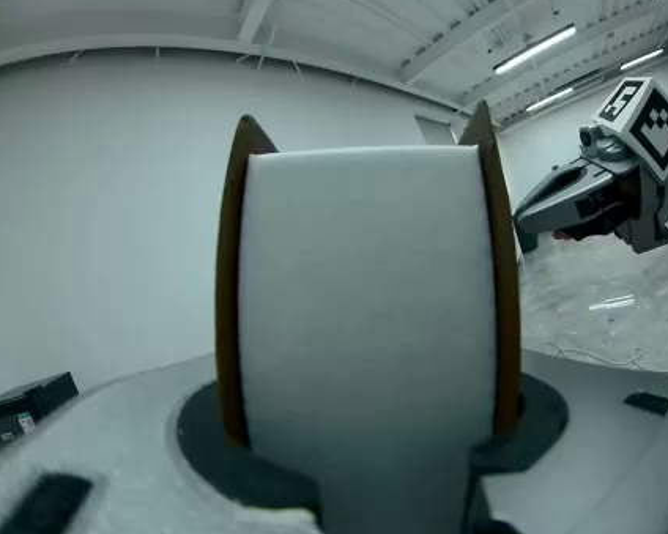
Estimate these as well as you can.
1. Estimate how far the spot at pixel (348, 194) lies from the spot located at (367, 323) in the physical scene.
0.04 metres
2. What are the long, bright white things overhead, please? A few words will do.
Ceiling light fixtures
3. is the spot located at (367, 323) further away than 0.2 metres from cam
Yes or no?
No
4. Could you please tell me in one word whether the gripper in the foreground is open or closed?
Closed
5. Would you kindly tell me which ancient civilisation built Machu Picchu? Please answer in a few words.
The Inca civilisation
6. What's the depth of the spot at pixel (531, 111) in this frame?
3.43 metres
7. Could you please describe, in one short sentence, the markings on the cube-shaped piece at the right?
It has black-and-white square patterns, like printed fiducial markers.
